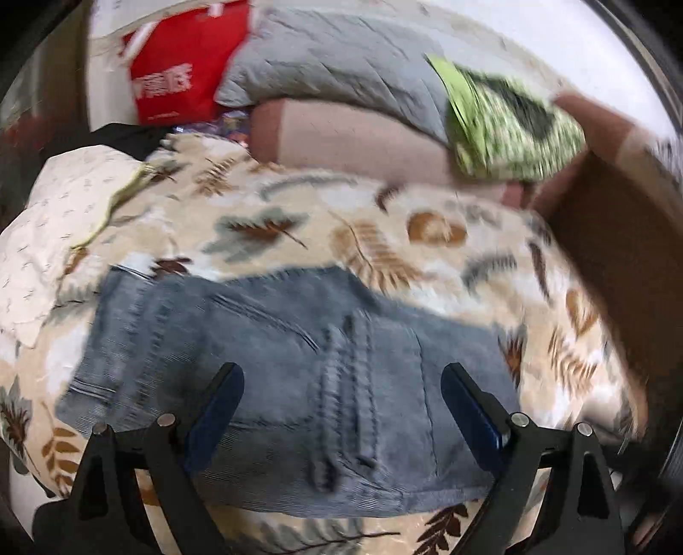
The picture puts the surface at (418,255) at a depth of forty centimetres.
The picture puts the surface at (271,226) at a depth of thirty-eight centimetres.
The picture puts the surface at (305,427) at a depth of nineteen centimetres.
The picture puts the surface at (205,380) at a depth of eighteen centimetres.
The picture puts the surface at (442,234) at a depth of forty-six centimetres.
